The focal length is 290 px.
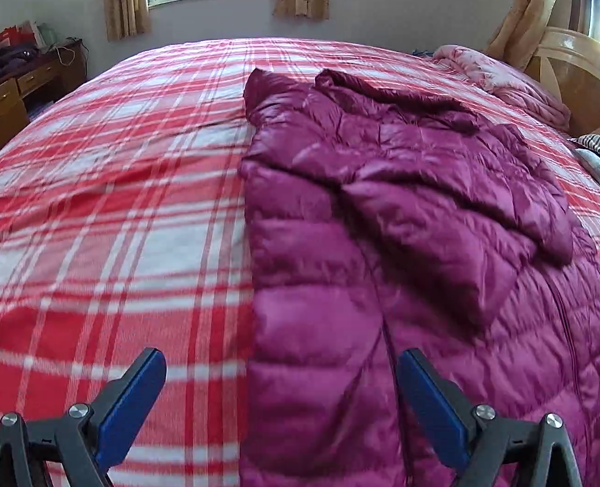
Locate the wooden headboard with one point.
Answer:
[592,79]

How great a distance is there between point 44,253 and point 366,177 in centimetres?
24.9

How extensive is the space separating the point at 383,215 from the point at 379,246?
0.019m

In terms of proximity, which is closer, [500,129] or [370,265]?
[370,265]

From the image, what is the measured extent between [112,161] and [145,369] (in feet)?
0.869

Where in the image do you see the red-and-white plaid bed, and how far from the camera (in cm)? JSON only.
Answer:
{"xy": [91, 237], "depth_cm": 17.2}

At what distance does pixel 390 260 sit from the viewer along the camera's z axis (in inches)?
6.49

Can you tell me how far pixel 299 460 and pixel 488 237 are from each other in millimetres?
164

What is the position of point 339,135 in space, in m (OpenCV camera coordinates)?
(0.038, -0.100, 0.251)

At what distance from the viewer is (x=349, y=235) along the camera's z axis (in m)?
0.174

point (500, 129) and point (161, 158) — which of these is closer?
point (161, 158)

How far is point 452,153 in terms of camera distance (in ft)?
0.734

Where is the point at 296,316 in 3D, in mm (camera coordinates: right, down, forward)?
(-2, 34, 130)

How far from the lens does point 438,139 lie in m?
0.260

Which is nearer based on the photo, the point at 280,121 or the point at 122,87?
the point at 280,121

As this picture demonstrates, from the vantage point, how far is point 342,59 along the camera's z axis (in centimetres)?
70.5

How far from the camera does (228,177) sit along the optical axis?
0.749 feet

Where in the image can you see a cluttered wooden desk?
(8, 103)

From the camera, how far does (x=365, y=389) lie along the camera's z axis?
0.367 feet

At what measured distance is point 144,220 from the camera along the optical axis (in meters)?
0.187

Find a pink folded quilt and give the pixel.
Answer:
(504, 74)
